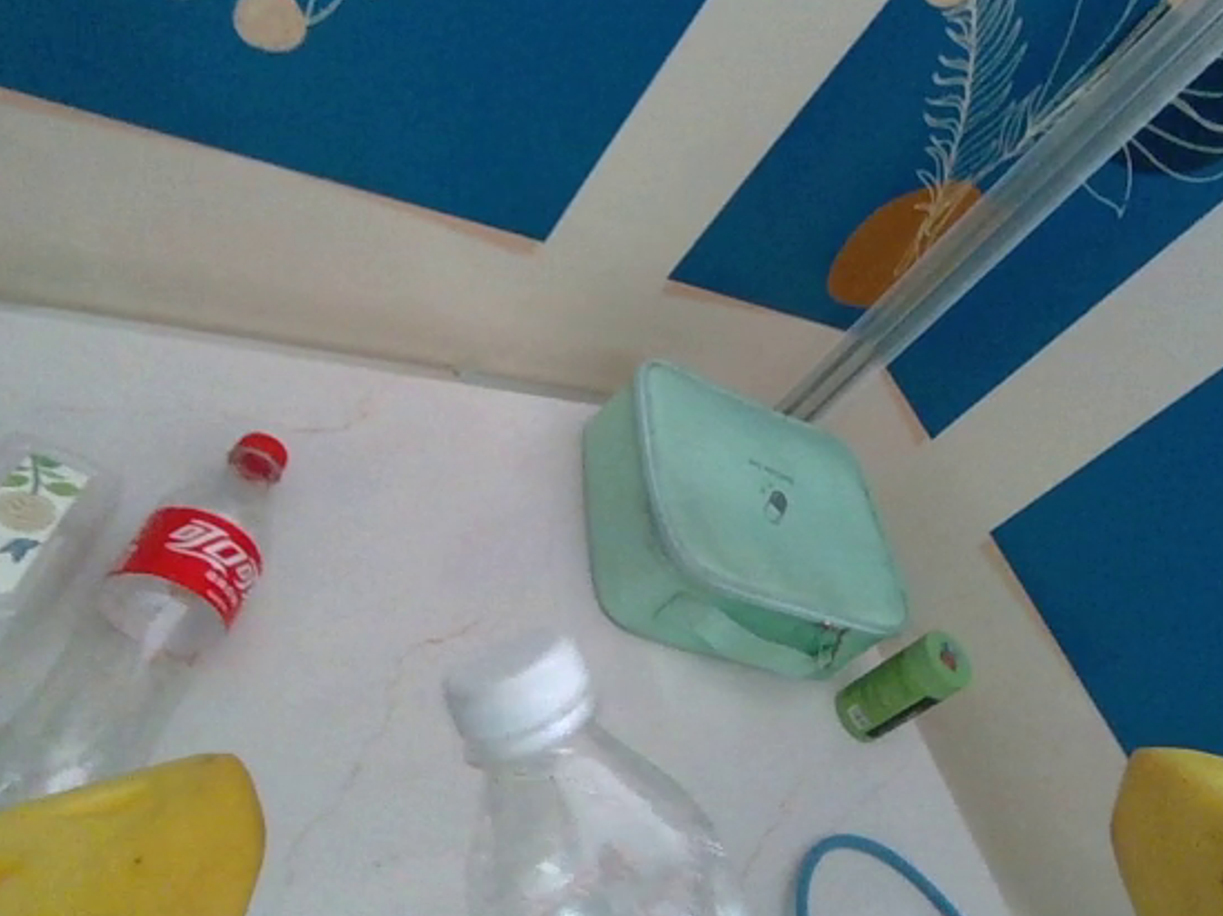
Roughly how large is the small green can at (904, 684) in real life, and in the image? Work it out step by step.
Real size ≈ 11.5 cm
Edge pixels: (844, 721), (962, 650)
Size in pixels = sqrt((962 - 844)^2 + (721 - 650)^2) = 138 px
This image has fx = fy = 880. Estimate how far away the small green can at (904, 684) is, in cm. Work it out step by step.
Distance = focal length * real size / size in pixels = 880 * 11.5 / 138 = 73.3 cm
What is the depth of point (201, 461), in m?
0.529
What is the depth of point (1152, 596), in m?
0.712
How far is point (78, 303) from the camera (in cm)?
55.9
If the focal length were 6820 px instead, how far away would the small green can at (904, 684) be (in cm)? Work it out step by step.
Distance = focal length * real size / size in pixels = 6820 * 11.5 / 138 = 568.3 cm
